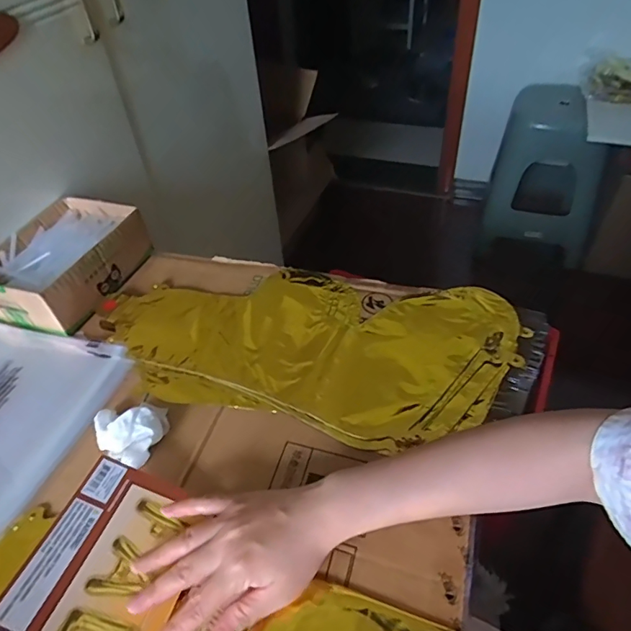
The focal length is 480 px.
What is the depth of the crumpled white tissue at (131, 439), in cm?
44.7
